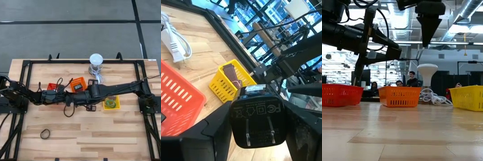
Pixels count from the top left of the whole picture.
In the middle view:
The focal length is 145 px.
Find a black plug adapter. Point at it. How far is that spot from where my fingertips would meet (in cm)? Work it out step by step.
Where the fingertips would meet: pixel (257, 107), depth: about 11.0 cm
Black plug adapter: pixel (256, 120), depth: about 8.8 cm
Forward = object depth - fingertip depth = 8.8 - 11.0 = -2.2 cm
Right of the fingertips: about -0.3 cm
Down from the fingertips: about 0.4 cm
Distance = sqrt(forward^2 + right^2 + down^2) = sqrt((-2.2)^2 + (-0.3)^2 + 0.4^2) = 2.3 cm
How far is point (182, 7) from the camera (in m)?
0.468
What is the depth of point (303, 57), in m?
0.476
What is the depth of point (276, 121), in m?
0.087
